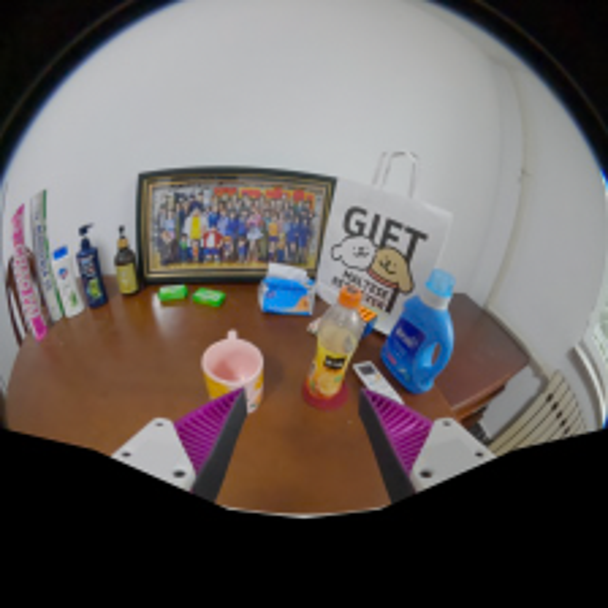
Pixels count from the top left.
Tell me by how much pixel 289,253 is farther from the camera than pixel 164,343. Answer in mm. Just the number.
Answer: 288
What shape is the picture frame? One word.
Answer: Rectangular
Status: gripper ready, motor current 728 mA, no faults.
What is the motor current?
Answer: The motor current is 728 mA.
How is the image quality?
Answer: The image is evenly lit but low in resolution and a little blurry.
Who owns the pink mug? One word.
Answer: Unknown
